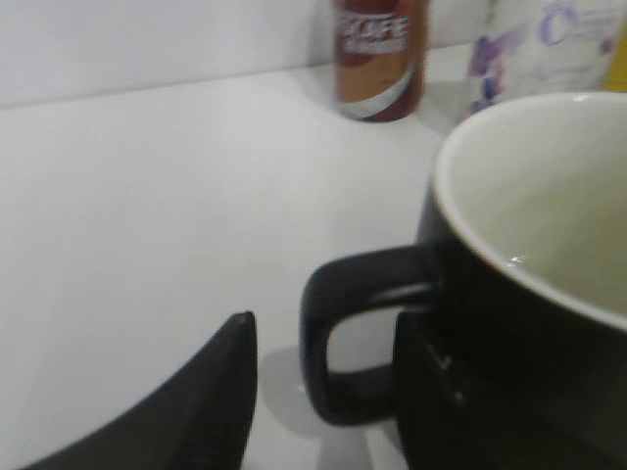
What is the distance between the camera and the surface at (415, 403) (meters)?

0.098 meters

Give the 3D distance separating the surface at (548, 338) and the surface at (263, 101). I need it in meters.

0.277 meters

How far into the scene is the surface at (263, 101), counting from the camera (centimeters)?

32.9 centimeters

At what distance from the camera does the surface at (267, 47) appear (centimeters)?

35.4 centimeters

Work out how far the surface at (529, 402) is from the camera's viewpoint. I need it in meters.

0.092 meters

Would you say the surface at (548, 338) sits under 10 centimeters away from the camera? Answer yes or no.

Yes

